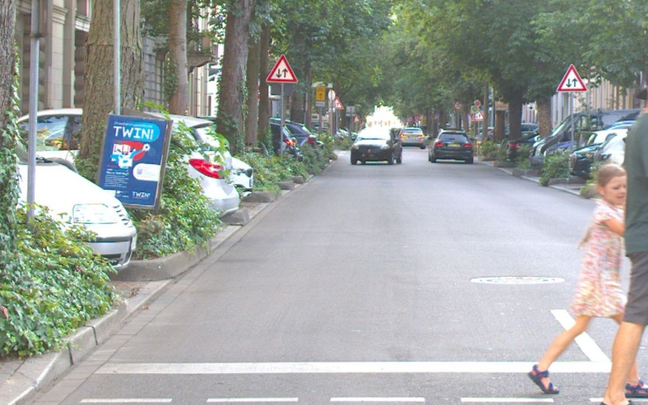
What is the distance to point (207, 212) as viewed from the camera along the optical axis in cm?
2089

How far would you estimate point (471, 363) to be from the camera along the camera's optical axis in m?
12.4

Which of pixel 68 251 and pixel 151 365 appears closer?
pixel 151 365

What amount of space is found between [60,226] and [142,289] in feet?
9.84

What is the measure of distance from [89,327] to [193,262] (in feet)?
20.5

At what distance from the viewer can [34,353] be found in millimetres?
11968

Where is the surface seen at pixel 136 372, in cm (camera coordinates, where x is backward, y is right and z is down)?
(-1214, -112, 101)

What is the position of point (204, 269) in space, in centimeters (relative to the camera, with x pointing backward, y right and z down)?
(-1995, -118, 66)

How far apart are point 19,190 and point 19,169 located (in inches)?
6.0

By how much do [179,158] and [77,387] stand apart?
8.22m

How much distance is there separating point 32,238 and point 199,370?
196cm

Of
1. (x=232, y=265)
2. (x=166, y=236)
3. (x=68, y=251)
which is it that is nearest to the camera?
(x=68, y=251)

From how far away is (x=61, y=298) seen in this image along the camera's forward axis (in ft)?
42.6

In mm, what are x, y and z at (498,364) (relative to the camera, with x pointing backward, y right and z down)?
(-12363, 1072, 984)

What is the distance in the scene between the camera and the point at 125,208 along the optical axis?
1664 cm

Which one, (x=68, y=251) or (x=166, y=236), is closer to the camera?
(x=68, y=251)

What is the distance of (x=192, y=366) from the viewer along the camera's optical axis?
40.9 feet

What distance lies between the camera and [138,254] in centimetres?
1676

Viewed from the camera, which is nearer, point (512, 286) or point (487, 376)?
point (487, 376)

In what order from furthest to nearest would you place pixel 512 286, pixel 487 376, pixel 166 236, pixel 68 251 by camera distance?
pixel 166 236 → pixel 512 286 → pixel 68 251 → pixel 487 376

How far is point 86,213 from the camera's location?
16.2 meters

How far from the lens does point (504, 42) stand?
7568cm

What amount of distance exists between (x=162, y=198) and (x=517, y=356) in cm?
761
